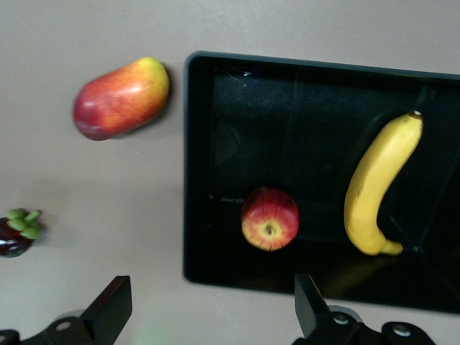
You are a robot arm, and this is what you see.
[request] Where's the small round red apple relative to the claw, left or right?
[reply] right
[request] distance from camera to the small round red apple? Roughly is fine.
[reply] 0.31 m
